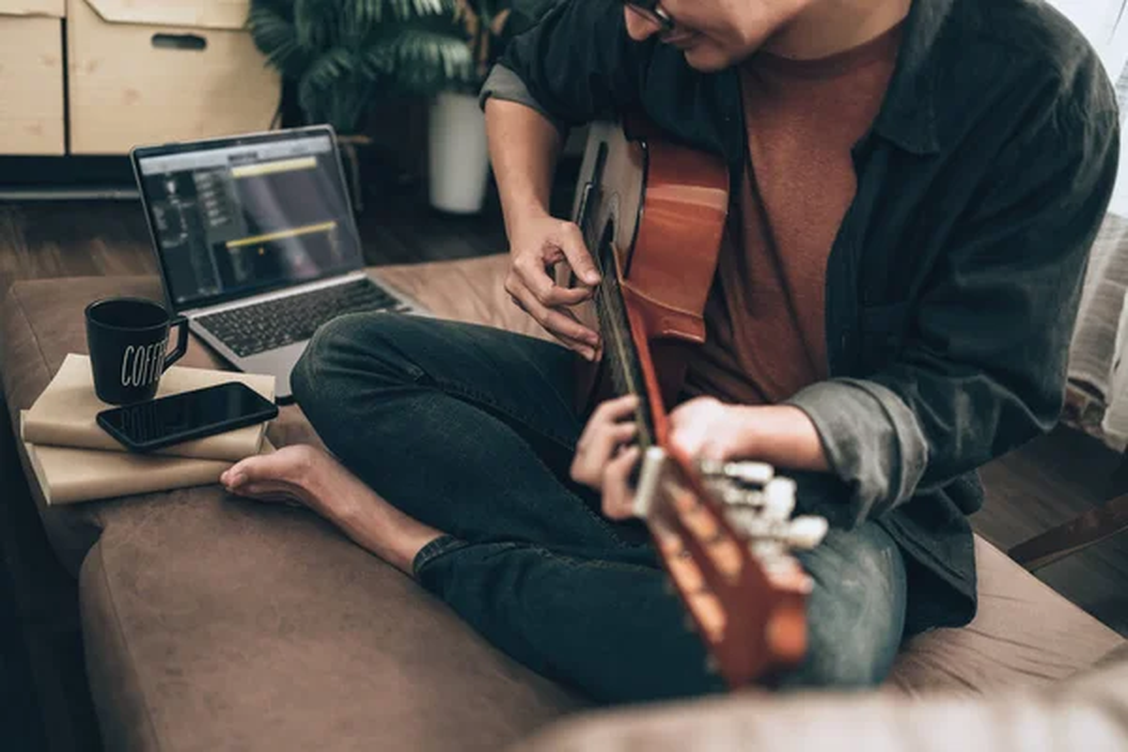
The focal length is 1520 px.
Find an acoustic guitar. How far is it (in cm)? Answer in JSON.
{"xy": [647, 361], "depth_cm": 118.4}
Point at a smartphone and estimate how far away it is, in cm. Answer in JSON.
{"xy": [187, 416], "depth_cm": 144.6}
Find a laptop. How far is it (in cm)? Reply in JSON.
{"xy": [260, 243], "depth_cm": 186.6}
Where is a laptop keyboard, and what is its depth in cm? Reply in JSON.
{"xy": [294, 316], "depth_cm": 183.3}
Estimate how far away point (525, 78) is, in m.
1.664
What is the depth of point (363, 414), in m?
1.430
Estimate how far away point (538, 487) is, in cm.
139.9
